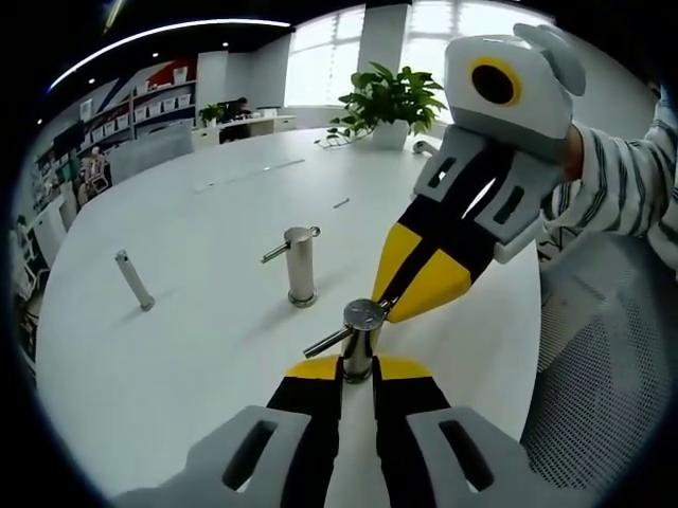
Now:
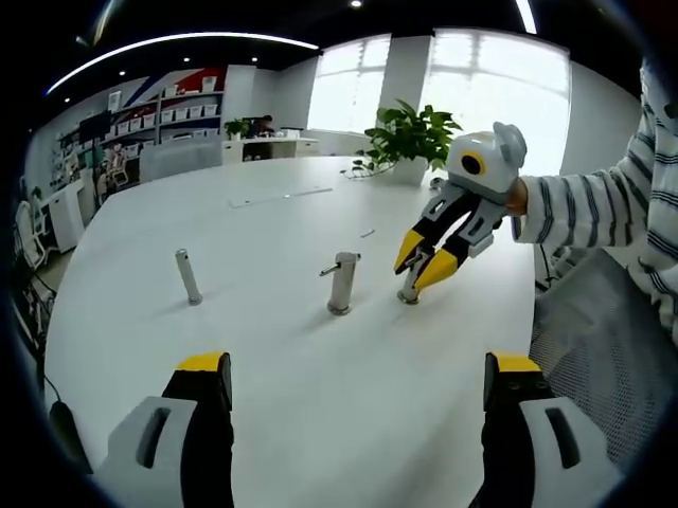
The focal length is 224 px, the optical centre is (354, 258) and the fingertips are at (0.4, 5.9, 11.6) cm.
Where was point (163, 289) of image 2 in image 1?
[120, 297]
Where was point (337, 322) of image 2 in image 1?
[299, 315]
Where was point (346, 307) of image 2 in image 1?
[311, 296]
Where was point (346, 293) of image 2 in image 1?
[308, 279]
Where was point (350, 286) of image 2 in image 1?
[309, 269]
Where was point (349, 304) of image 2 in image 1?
[313, 292]
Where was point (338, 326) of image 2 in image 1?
[298, 320]
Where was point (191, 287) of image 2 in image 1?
[138, 291]
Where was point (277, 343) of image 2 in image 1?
[226, 349]
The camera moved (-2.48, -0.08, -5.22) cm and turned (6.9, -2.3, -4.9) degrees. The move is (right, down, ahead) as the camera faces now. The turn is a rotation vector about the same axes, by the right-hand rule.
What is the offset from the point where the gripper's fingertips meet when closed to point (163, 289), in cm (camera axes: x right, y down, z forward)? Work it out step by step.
Same point in image 1: (120, 297)
Lens distortion: too large to triangulate
Depth: about 20.1 cm
Right of the camera: about -23.7 cm
Down from the camera: about 3.9 cm
Offset = (right, down, depth) - fingertips = (-23.7, 3.9, 20.1) - (0.4, 5.9, 11.6) = (-24.1, -2.0, 8.5) cm
Would closing now pinch that exact spot? no
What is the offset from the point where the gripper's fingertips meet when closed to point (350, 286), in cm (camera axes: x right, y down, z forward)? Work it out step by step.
Same point in image 1: (309, 269)
Lens distortion: small
Corrected for the turn = (309, 269) rotated by (-6.9, 2.3, 4.9) degrees = (316, 293)
Shift in x = 316 - 350 = -34 px
Pixels from centre = 316 - 354 = -38 px
Depth = (focal length * move right - pixels from centre * move ahead) / shift = (224 * (-2.48) - (-38) * (-5.22)) / (-34) = (-555.52 - 198.36) / (-34) = -753.88 / (-34) = 22.2 cm
Right of the camera = (x - centre x) * depth / focal length = (350 - 354) * 22.2 / 224 = -0.4 cm
Down from the camera = (y - centre y) * depth / focal length = (286 - 258) * 22.2 / 224 = 2.8 cm
Offset = (right, down, depth) - fingertips = (-0.4, 2.8, 22.2) - (0.4, 5.9, 11.6) = (-0.8, -3.1, 10.6) cm
Would closing now pinch that exact spot? no
